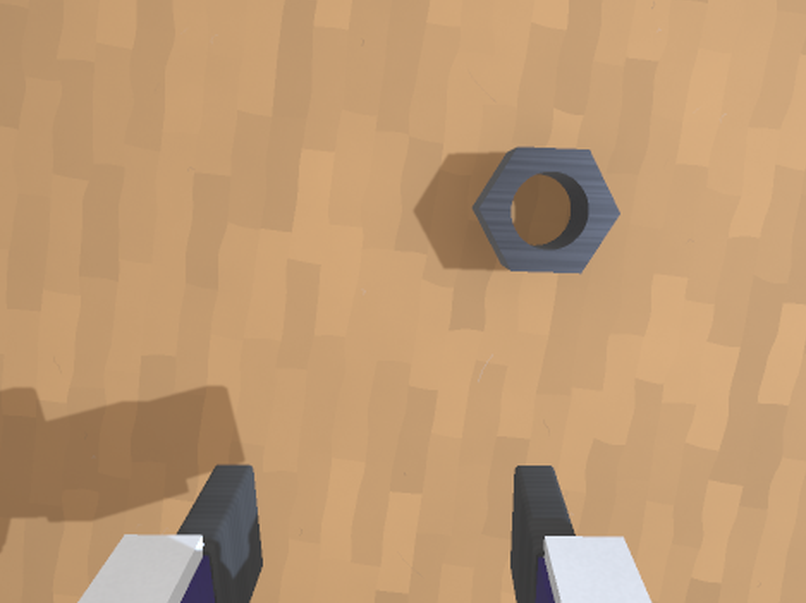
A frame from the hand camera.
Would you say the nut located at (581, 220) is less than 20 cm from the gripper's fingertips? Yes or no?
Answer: yes
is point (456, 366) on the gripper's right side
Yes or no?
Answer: yes
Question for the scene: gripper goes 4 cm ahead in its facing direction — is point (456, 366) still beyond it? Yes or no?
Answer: yes
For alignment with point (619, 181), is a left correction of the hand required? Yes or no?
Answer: no
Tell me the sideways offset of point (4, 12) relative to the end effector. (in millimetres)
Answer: left by 128 mm
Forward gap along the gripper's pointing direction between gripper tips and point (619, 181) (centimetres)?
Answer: roughly 9.9 cm
